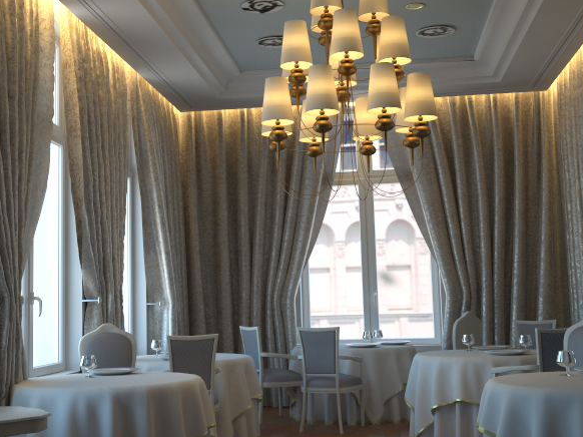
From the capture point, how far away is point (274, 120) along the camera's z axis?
7069 mm

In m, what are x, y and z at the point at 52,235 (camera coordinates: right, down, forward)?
(-2.38, 0.17, 8.74)

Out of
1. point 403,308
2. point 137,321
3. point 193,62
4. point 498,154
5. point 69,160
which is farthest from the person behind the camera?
point 403,308

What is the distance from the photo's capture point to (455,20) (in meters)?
9.55

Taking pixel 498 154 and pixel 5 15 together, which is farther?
pixel 498 154

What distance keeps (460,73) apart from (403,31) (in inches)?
176

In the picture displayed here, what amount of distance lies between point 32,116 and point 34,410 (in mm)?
2792

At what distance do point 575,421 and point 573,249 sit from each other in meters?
6.03

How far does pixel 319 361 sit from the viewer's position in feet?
31.5

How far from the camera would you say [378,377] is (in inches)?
400

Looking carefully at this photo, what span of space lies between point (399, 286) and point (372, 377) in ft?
28.3

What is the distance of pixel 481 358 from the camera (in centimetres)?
835

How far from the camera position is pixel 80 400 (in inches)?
236

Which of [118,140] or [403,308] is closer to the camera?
[118,140]

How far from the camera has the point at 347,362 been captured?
10196 mm

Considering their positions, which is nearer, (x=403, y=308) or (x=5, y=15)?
(x=5, y=15)

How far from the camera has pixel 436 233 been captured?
38.5 ft

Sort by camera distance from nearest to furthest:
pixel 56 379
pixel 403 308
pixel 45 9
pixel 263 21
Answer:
pixel 56 379 < pixel 45 9 < pixel 263 21 < pixel 403 308

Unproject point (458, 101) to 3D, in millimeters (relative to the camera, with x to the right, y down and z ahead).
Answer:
(2238, -1573, 12061)

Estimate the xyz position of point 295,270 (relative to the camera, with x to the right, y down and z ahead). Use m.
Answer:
(0.04, 0.68, 11.86)

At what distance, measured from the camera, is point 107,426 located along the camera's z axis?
595 cm

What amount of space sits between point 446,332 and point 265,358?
240 cm

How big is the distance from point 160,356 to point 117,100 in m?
2.80
